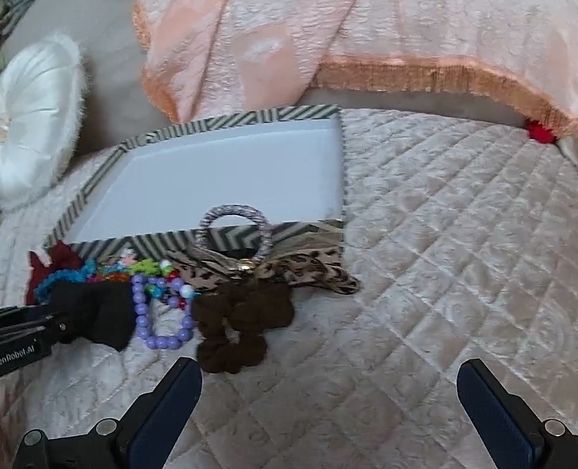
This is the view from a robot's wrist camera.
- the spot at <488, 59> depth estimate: 32.6 cm
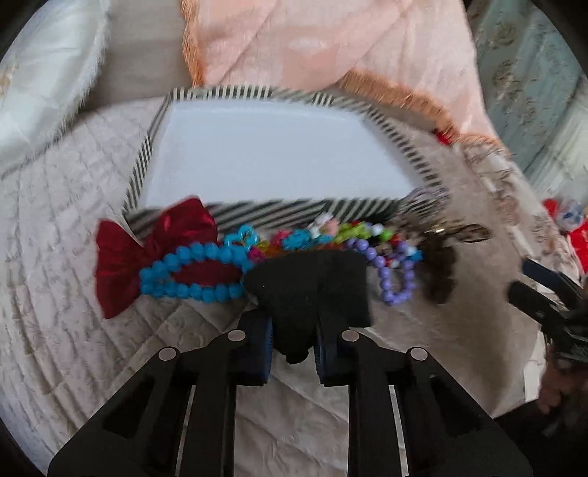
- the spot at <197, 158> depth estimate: 21.1 cm
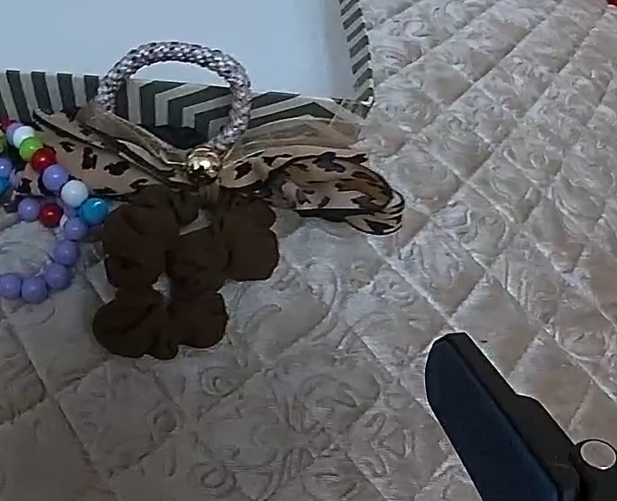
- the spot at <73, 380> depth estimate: 16.3 cm
